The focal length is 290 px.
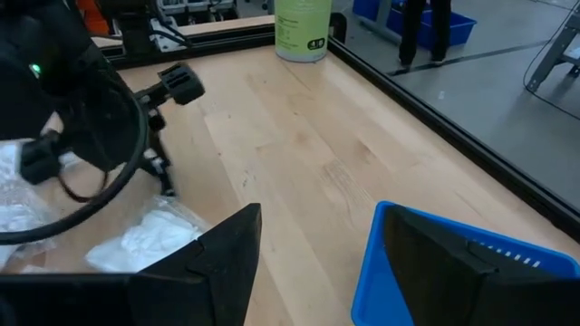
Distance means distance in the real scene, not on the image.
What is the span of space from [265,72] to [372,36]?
2635 mm

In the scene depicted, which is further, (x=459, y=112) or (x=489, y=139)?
(x=459, y=112)

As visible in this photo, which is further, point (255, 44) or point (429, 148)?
point (255, 44)

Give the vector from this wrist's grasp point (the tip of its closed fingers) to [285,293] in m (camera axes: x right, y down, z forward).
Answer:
(-0.016, 0.094, 0.143)

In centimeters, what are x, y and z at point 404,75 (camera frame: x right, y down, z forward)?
(87.3, -68.4, 224.9)

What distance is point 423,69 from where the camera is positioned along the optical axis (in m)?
2.33

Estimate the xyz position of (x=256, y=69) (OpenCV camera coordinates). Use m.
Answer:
(-0.067, -0.179, 0.552)

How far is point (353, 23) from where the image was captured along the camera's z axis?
3060 mm

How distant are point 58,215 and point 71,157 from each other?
0.10 metres

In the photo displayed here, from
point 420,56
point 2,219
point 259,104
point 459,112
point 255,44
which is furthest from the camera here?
point 420,56

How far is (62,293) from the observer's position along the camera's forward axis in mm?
35

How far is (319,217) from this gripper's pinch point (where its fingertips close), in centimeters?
20.6

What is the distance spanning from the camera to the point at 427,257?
7.5 centimetres

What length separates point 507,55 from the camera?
254.8 centimetres

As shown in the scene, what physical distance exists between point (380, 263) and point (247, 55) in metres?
0.48

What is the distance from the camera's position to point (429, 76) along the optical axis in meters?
2.25

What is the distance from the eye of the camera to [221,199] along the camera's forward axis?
0.33 metres

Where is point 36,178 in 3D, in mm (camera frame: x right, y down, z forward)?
(-224, 13, 255)

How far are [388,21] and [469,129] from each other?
155.4 cm

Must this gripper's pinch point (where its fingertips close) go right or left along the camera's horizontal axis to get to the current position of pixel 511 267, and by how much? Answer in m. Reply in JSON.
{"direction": "right", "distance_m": 0.035}

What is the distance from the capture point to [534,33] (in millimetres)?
2850

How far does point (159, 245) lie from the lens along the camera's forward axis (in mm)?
268

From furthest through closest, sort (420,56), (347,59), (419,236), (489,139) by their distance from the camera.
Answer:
(420,56) > (489,139) > (347,59) > (419,236)

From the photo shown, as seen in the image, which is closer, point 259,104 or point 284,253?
point 284,253

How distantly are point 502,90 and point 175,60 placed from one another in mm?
2387

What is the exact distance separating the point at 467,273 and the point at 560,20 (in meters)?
4.48

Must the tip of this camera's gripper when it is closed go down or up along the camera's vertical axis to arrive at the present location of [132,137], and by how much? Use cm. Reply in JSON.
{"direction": "up", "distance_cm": 4.1}
